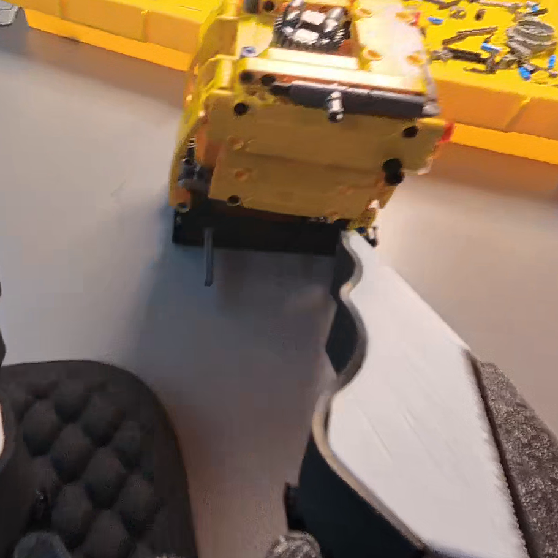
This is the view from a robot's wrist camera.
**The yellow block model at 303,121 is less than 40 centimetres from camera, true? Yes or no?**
yes

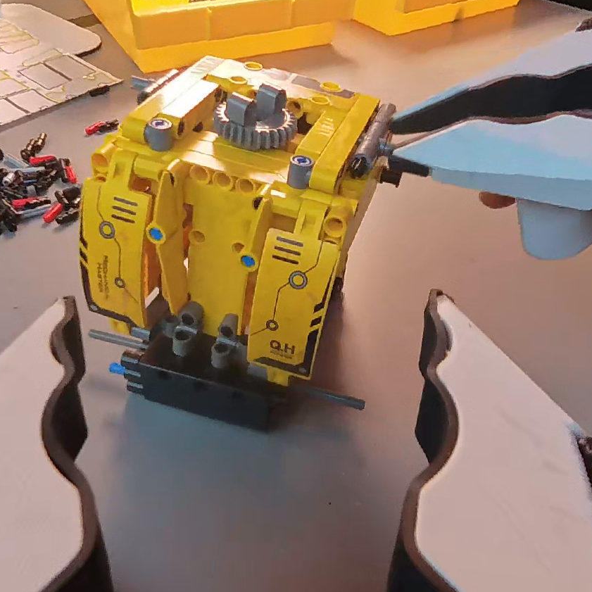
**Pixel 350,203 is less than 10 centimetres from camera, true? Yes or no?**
no

